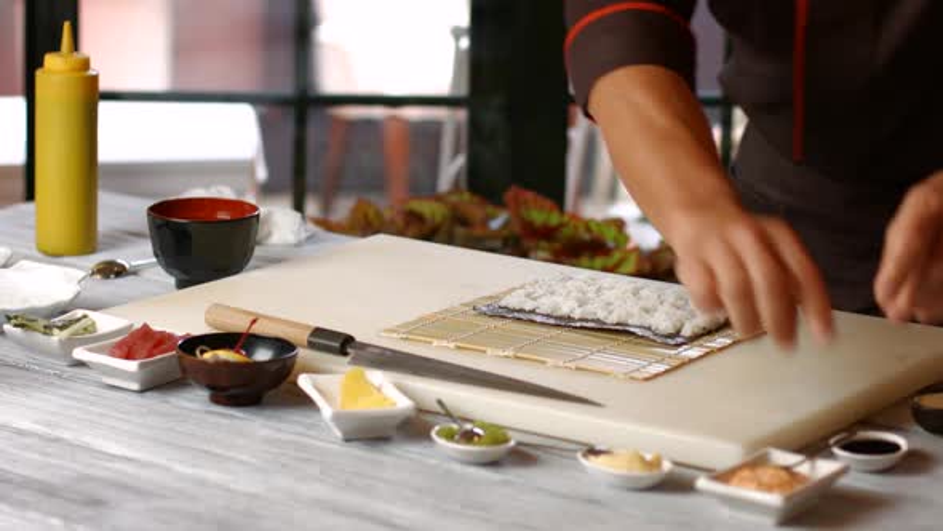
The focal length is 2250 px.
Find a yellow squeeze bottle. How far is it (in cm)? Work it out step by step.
Pixel: (66, 152)
Edge pixels: (66, 23), (66, 255)
Apparent size = 255 - 23 = 232 px
Physical size ≈ 24.9 cm
Depth = focal length × physical size / apparent size = 2250 × 24.9 / 232 = 241.5 cm
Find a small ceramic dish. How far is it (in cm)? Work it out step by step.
Pixel: (771, 499)
Edge pixels: (699, 490), (847, 469)
Apparent size = √((847 - 699)² + (490 - 469)²) = 149 px
Physical size ≈ 11.5 cm
Depth = focal length × physical size / apparent size = 2250 × 11.5 / 149 = 173.7 cm
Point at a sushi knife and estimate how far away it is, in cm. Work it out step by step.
Pixel: (374, 352)
Edge pixels: (208, 314), (598, 403)
Apparent size = √((598 - 208)² + (403 - 314)²) = 400 px
Physical size ≈ 35.5 cm
Depth = focal length × physical size / apparent size = 2250 × 35.5 / 400 = 199.7 cm
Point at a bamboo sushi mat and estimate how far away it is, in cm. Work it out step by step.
Pixel: (557, 341)
Edge pixels: (387, 328), (736, 341)
Apparent size = √((736 - 387)² + (341 - 328)²) = 349 px
Physical size ≈ 31.7 cm
Depth = focal length × physical size / apparent size = 2250 × 31.7 / 349 = 204.4 cm
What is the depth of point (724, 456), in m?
1.82
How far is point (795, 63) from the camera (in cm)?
240.2
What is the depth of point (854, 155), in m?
2.46
